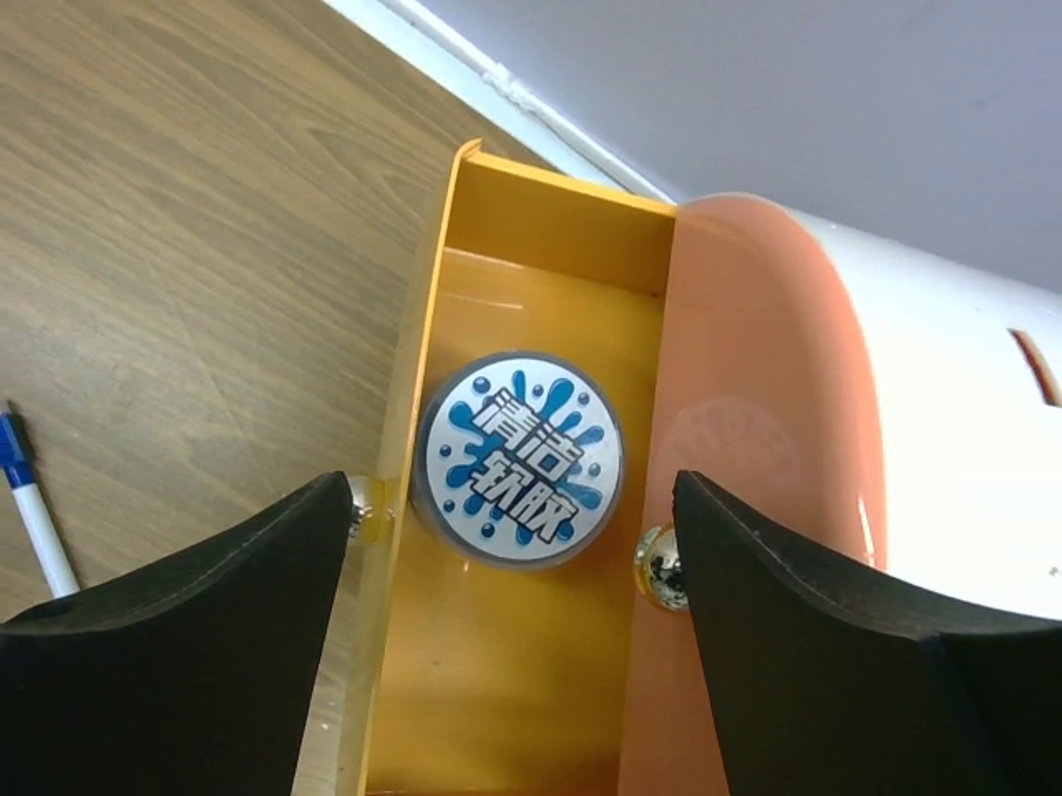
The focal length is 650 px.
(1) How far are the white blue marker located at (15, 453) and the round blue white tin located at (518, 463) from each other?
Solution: 0.247 m.
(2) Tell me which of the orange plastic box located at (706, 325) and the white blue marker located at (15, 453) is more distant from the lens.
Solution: The white blue marker.
